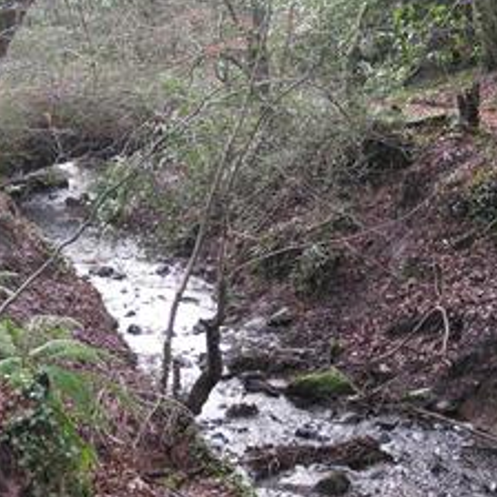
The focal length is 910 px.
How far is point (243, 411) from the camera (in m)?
10.078
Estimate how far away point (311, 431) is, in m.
9.566
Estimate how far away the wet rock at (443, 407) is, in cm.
982.0
